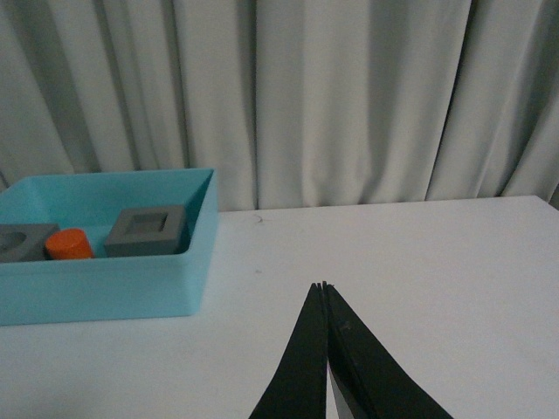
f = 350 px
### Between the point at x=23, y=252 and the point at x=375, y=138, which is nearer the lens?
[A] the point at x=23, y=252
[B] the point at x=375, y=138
[A]

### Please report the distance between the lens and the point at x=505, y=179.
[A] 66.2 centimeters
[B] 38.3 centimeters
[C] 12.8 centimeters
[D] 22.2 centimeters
[A]

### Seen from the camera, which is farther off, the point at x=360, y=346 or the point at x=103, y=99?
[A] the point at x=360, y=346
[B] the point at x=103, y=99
[B]

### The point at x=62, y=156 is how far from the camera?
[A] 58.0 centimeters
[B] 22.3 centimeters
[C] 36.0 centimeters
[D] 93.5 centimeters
[A]

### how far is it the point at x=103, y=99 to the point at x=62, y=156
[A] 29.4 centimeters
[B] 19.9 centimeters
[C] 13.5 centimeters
[C]

